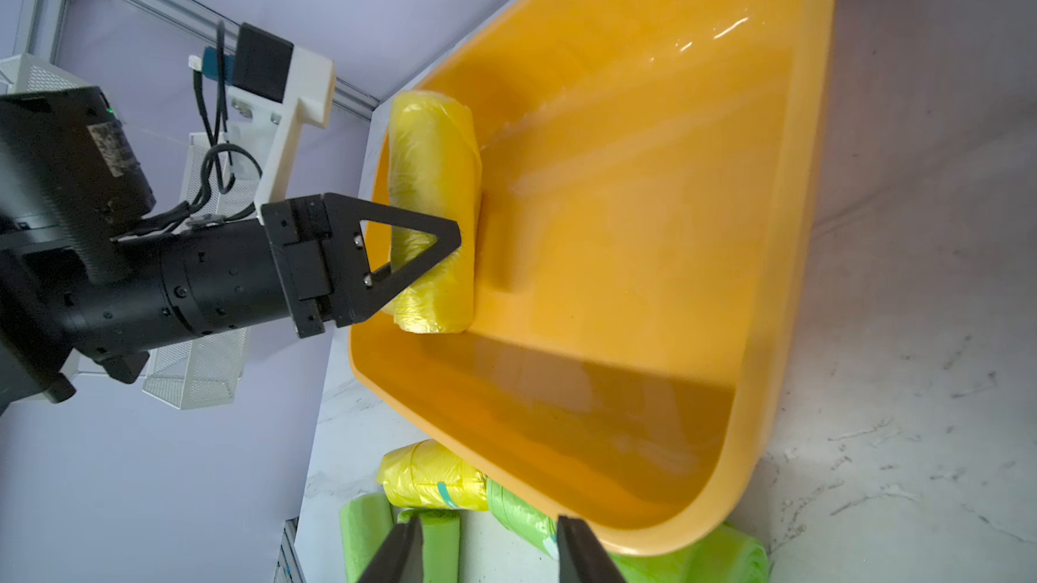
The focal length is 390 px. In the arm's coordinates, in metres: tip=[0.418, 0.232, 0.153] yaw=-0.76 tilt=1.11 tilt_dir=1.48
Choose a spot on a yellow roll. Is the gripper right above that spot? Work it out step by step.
Yellow roll: pixel (431, 135)
Going straight down, the gripper lands at: (630, 521)
Error right in the image ≈ -0.106 m
Error up in the image ≈ 0.210 m
Image right, in the arm's axes = (cos(yaw), sin(yaw)) = (cos(-0.76), sin(-0.76)) = (0.725, -0.689)
Image up, in the arm's axes = (-sin(yaw), cos(yaw)) = (0.689, 0.725)
Move = error right × image right + error up × image up = -0.106 × (0.725, -0.689) + 0.210 × (0.689, 0.725) = (0.068, 0.225) m
New position = tip + move = (0.418, 0.232) + (0.068, 0.225) = (0.486, 0.457) m
Length of the move = √(0.068² + 0.225²) = 0.235 m
Lined up (within 0.02 m)? 0.235 ≥ 0.02, so no
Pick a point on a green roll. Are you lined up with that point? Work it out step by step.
Green roll: pixel (366, 514)
Going straight down, the gripper lands at: (630, 521)
Error right in the image ≈ -0.313 m
Error up in the image ≈ -0.032 m
Image right, in the arm's axes = (cos(yaw), sin(yaw)) = (cos(-0.76), sin(-0.76)) = (0.725, -0.689)
Image up, in the arm's axes = (-sin(yaw), cos(yaw)) = (0.689, 0.725)
Move = error right × image right + error up × image up = -0.313 × (0.725, -0.689) + (-0.032) × (0.689, 0.725) = (-0.249, 0.192) m
New position = tip + move = (0.418, 0.232) + (-0.249, 0.192) = (0.169, 0.424) m
Length of the move = √((-0.249)² + 0.192²) = 0.314 m
Lined up (within 0.02 m)? 0.314 ≥ 0.02, so no
